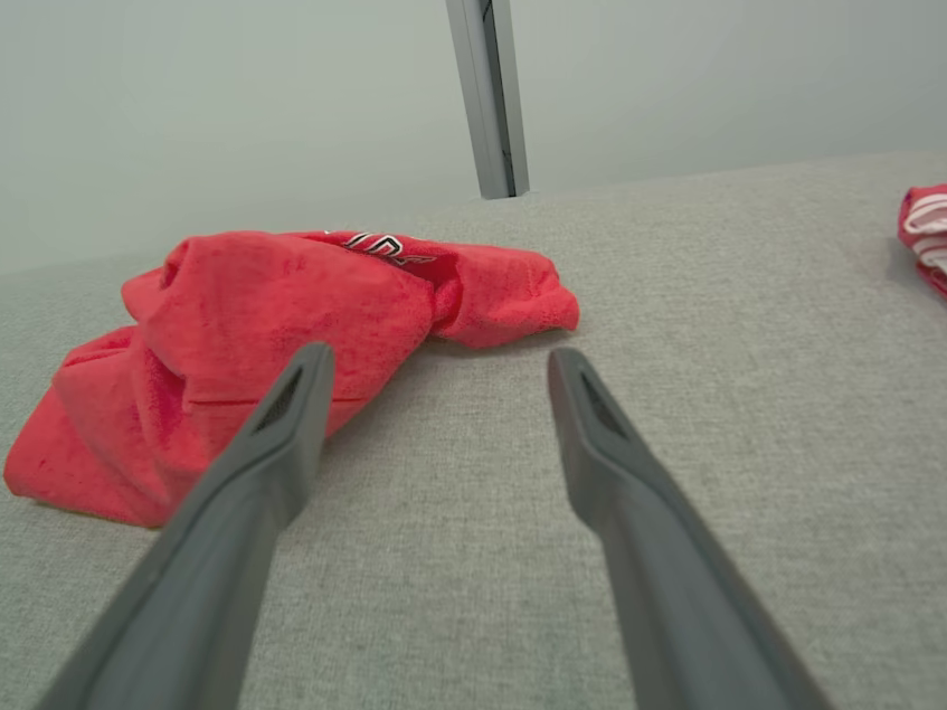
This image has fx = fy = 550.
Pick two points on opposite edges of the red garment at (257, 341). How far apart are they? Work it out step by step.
True span ≈ 20.1 cm
Edges: (7, 461), (461, 245)
Span in pixels = √((461 − 7)² + (461 − 245)²) = 503 px
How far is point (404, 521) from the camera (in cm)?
18.3
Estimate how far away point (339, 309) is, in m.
0.204
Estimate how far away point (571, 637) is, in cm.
14.5
